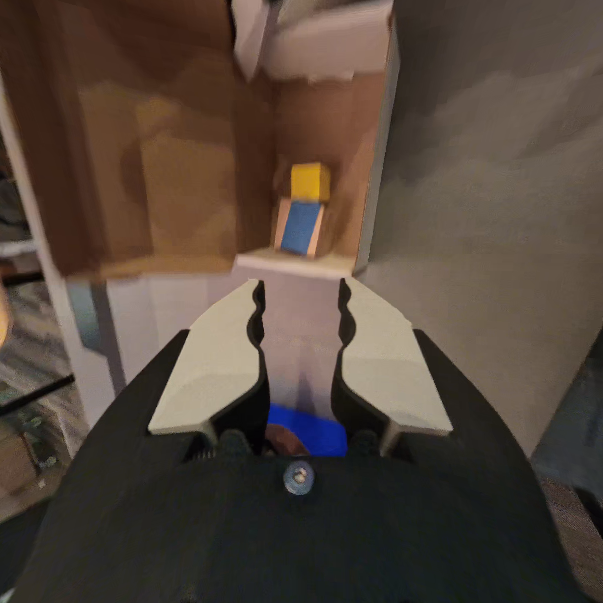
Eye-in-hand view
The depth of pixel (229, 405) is 2.6 inches.
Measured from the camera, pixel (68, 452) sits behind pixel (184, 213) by 104.9 inches.
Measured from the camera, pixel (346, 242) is 9.3 inches away.
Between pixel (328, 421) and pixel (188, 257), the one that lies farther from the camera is pixel (328, 421).
